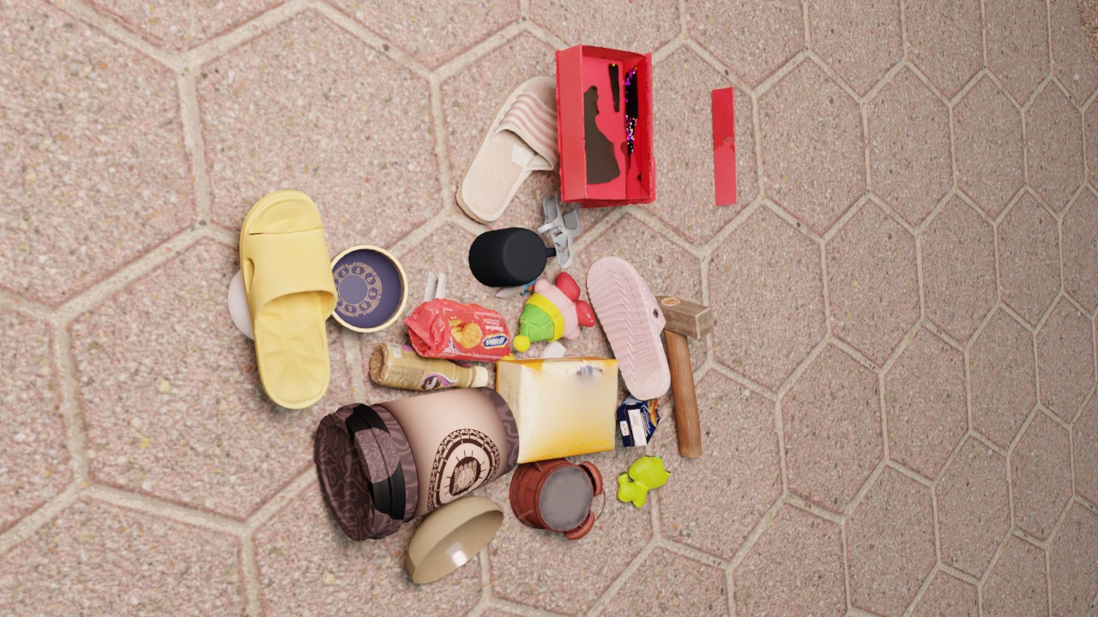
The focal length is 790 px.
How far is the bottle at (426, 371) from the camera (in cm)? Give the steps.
Edges: (369, 361), (490, 381)
Real size ~ 17.0 cm
Size in pixels = sqrt((490 - 369)**2 + (381 - 361)**2) = 123 px
Distance from the camera = focal length * real size / size in pixels = 790 * 17.0 / 123 = 109.2 cm
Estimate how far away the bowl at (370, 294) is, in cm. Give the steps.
Edges: (367, 245), (367, 333)
Real size ~ 11.6 cm
Size in pixels = 333 - 245 = 88 px
Distance from the camera = focal length * real size / size in pixels = 790 * 11.6 / 88 = 104.1 cm
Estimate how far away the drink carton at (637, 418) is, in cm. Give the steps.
Edges: (628, 395), (628, 447)
Real size ~ 8.3 cm
Size in pixels = 447 - 395 = 52 px
Distance from the camera = focal length * real size / size in pixels = 790 * 8.3 / 52 = 126.1 cm
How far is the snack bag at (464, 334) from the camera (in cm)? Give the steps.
Edges: (405, 324), (508, 329)
Real size ~ 14.4 cm
Size in pixels = sqrt((508 - 405)**2 + (329 - 324)**2) = 103 px
Distance from the camera = focal length * real size / size in pixels = 790 * 14.4 / 103 = 110.4 cm
